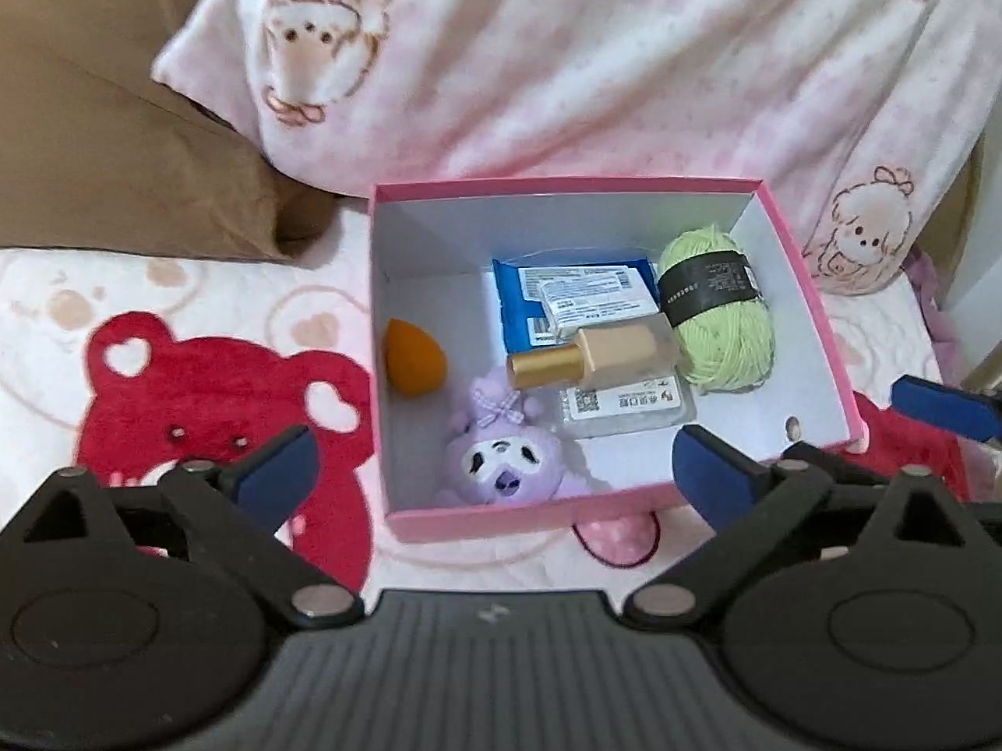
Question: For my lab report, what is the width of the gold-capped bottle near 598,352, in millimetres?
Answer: 41 millimetres

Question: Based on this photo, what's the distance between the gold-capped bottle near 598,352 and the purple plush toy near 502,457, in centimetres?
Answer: 8.7 centimetres

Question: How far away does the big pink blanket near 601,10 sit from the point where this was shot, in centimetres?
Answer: 35.0 centimetres

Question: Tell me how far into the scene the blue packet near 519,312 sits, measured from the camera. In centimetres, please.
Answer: 41.5 centimetres

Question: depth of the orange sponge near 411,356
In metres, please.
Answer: 0.378 metres

